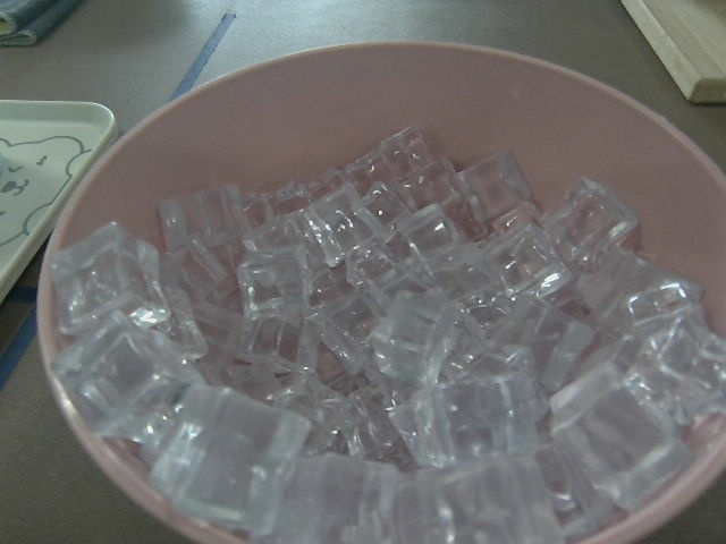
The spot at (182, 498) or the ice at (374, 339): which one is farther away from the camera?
the ice at (374, 339)
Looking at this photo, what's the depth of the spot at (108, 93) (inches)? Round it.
15 in
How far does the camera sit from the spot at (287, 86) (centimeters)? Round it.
22 cm
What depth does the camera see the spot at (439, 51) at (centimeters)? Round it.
22 cm
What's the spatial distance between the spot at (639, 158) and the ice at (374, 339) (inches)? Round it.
5 in
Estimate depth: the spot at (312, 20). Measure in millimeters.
456 mm
